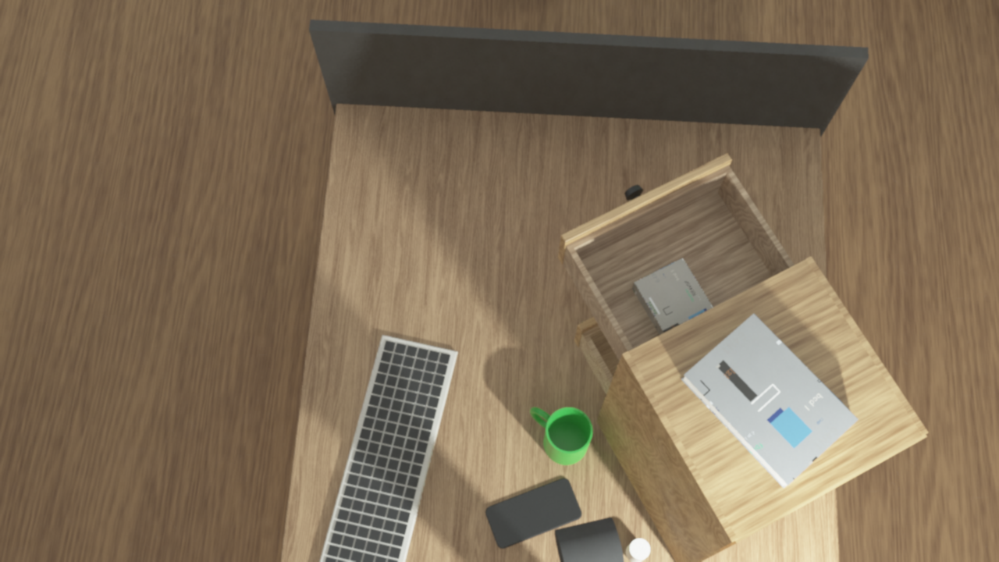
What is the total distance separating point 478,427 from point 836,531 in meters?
0.59

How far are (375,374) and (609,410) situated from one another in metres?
0.41

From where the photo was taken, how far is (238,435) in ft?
7.96

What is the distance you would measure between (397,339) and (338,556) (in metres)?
0.36

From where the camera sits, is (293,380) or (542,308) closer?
(542,308)

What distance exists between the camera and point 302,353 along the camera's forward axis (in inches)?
98.03

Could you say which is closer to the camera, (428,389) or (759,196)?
(428,389)

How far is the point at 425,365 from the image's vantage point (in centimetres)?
180.7

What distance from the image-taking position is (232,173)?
2642 mm

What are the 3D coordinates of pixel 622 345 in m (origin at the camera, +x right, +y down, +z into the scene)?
(0.164, 0.086, 1.448)

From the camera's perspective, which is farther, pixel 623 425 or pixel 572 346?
pixel 572 346

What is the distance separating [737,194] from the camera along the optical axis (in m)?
1.52

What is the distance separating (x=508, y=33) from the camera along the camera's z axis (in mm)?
1756

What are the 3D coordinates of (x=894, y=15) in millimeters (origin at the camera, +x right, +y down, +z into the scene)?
(1011, -681, 2787)

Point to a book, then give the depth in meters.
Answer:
(769, 400), 1.363 meters

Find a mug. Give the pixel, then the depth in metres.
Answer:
(564,434), 1.778 metres

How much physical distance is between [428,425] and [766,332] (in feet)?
2.03

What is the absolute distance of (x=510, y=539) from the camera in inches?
67.64

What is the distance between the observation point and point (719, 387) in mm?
1368
